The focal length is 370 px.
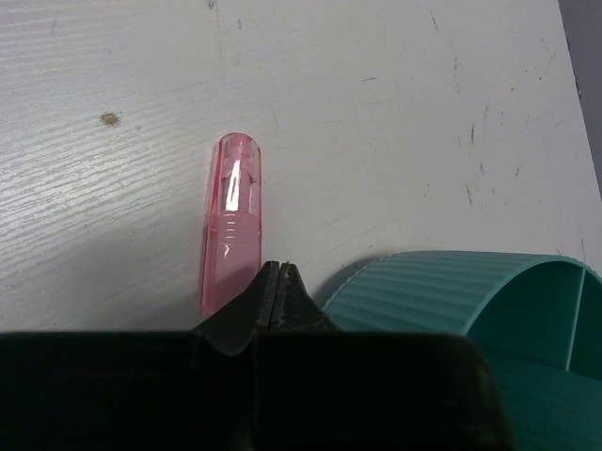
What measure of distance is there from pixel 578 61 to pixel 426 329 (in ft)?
1.209

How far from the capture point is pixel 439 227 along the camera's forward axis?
0.807ft

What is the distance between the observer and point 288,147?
19.1 cm

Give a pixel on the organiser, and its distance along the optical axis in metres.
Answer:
[442,291], 0.130 metres

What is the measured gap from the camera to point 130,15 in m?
0.155

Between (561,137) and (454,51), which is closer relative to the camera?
(454,51)

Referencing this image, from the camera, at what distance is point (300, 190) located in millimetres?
194

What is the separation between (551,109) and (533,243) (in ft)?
0.393

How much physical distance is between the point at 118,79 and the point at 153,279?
8.5cm

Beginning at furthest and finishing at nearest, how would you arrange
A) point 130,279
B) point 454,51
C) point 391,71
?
point 454,51
point 391,71
point 130,279

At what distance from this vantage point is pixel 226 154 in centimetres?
17.2

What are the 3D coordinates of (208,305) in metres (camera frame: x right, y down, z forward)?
(-0.039, 0.035, 0.168)

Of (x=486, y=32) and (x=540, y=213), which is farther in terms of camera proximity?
(x=540, y=213)

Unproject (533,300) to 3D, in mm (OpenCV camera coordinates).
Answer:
(104, 31, 159)

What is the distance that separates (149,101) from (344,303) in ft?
0.402

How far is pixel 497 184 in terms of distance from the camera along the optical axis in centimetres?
27.8

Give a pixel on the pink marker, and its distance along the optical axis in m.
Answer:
(232, 221), 0.170 m

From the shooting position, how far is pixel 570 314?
0.147 m

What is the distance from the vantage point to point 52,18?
14.1 centimetres
